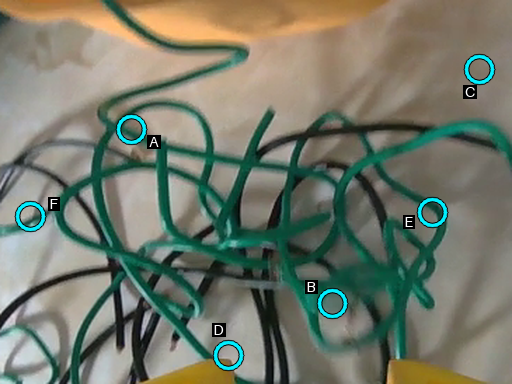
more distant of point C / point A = Point A
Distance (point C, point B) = 0.088 meters
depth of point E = 0.167 meters
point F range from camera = 0.262 meters
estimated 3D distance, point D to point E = 0.089 meters
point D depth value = 0.199 meters
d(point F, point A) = 0.068 meters
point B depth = 0.181 meters
